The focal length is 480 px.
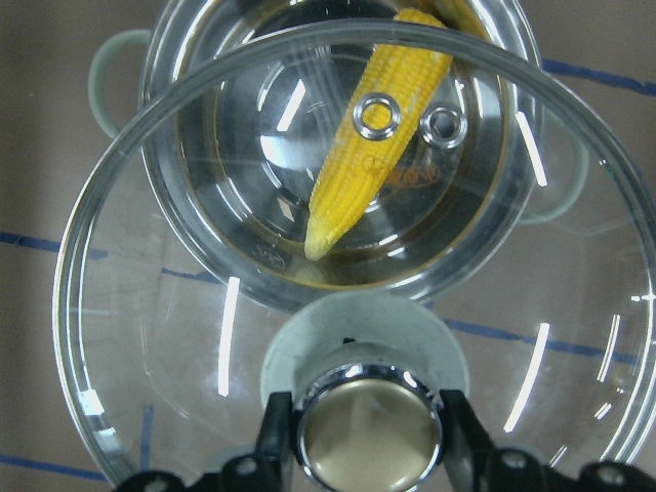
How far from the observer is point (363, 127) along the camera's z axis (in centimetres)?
32.1

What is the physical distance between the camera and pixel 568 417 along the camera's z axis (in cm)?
47.2

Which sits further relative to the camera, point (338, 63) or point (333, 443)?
point (338, 63)

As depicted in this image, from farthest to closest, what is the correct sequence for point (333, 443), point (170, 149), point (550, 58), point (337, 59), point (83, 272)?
point (550, 58) → point (337, 59) → point (170, 149) → point (83, 272) → point (333, 443)

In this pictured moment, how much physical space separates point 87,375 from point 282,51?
0.494 feet

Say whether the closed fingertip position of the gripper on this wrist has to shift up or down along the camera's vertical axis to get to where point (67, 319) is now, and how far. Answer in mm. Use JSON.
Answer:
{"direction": "up", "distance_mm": 30}

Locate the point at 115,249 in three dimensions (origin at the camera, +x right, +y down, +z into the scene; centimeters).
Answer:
(-17.4, 0.2, 38.7)

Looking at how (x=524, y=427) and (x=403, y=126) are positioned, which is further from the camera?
(x=524, y=427)

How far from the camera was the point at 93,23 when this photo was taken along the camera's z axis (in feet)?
1.296

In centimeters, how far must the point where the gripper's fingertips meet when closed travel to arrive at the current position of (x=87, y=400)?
11.5

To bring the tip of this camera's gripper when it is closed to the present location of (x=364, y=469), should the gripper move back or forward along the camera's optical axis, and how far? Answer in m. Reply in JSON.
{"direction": "back", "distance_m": 0.029}

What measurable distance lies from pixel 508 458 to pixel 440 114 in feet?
0.856

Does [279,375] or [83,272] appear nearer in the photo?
[279,375]

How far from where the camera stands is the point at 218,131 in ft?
1.098

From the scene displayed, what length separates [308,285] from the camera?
32.6 cm

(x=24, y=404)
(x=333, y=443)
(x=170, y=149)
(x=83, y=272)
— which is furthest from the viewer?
(x=24, y=404)

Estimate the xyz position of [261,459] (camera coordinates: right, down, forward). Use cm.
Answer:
(-1.6, 5.1, 11.4)

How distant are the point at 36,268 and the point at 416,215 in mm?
351

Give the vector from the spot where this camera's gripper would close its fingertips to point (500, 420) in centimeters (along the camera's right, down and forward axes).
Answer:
(15.9, 11.6, 31.6)

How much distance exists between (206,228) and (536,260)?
298mm

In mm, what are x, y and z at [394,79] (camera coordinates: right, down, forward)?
(42, -109, 309)

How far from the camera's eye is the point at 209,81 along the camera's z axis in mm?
182

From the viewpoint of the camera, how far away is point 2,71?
1.321 feet

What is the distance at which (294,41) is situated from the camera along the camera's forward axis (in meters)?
0.178

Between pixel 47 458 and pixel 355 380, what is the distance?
490 millimetres

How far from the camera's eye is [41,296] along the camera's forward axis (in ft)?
1.466

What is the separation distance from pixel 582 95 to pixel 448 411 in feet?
1.191
